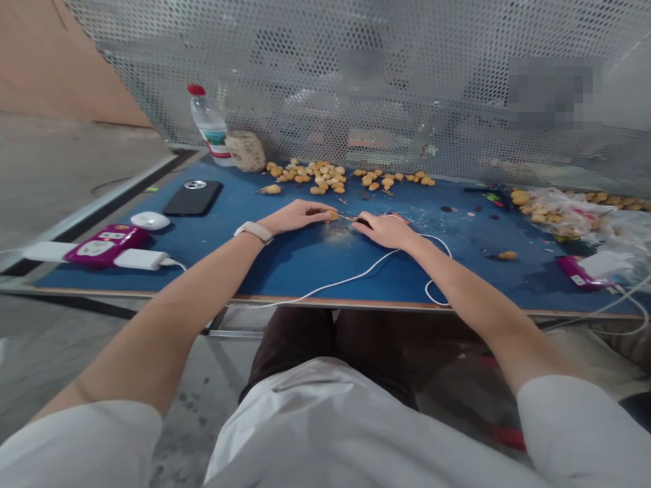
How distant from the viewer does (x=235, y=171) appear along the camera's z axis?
65.9 cm

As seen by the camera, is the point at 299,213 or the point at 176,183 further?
the point at 176,183

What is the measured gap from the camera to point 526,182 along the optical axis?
0.727 m

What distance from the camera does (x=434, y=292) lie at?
1.179ft

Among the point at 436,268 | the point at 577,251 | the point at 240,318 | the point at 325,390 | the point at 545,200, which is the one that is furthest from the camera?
the point at 240,318

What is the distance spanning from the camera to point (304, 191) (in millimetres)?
587

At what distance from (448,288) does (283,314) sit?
45.1cm

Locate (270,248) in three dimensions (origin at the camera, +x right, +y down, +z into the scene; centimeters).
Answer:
(-10.6, 1.2, 44.1)

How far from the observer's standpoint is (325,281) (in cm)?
38.1

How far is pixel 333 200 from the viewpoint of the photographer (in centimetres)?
55.9

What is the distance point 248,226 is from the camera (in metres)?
0.394

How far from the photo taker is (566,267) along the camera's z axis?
0.404 metres

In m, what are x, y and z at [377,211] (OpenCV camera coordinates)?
(0.136, -0.113, 0.539)

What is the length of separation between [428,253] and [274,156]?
0.608 meters

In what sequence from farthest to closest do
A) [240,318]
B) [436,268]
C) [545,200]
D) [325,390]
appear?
1. [240,318]
2. [545,200]
3. [325,390]
4. [436,268]

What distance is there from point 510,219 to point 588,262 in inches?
8.82

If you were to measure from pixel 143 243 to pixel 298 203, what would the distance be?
30.6cm

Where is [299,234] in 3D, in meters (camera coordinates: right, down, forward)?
(-0.052, -0.028, 0.468)

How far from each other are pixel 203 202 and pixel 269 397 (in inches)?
22.11

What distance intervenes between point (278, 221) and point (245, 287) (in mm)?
170

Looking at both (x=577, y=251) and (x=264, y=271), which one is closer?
(x=264, y=271)

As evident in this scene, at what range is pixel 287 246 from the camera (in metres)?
0.445
